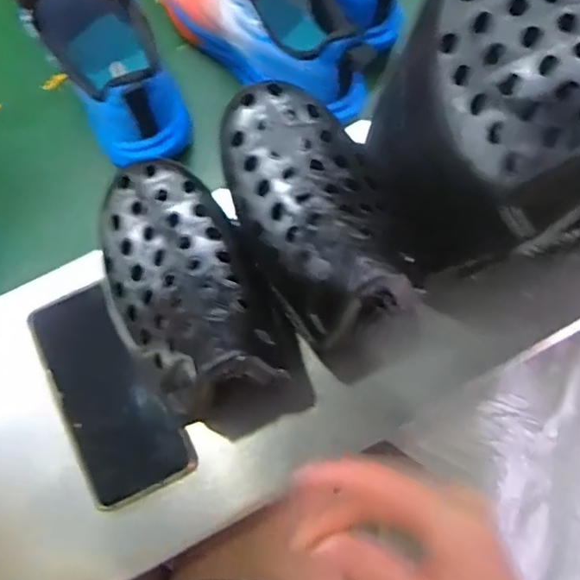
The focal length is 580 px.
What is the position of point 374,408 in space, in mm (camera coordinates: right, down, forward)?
(65, 92, 445)

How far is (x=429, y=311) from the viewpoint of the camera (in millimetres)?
451

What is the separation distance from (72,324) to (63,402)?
58 millimetres

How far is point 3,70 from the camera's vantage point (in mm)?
927

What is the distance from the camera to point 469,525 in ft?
0.859

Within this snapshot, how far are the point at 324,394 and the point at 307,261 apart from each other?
0.185m

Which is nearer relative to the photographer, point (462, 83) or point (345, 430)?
point (462, 83)

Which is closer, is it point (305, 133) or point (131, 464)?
point (305, 133)

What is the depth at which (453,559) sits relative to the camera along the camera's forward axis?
25.3 cm

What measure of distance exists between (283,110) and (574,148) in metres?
0.146

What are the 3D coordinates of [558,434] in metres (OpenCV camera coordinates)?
(0.351, 0.189, 0.753)

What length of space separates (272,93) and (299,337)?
0.191 m

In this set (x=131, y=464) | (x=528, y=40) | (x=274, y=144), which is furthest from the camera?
(x=131, y=464)

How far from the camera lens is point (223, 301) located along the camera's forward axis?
0.965 ft

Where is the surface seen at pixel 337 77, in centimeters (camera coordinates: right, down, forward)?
(3.8, -17.1, 46.3)

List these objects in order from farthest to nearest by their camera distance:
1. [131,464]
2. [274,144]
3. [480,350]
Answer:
[480,350]
[131,464]
[274,144]

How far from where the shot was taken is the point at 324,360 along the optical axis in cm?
44.1

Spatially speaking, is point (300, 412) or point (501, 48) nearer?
point (501, 48)

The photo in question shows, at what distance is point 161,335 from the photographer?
305mm

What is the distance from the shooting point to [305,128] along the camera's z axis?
31.2 centimetres

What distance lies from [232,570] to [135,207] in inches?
15.51

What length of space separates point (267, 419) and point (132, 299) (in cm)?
16.5

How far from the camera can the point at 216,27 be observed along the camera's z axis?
1.624 ft
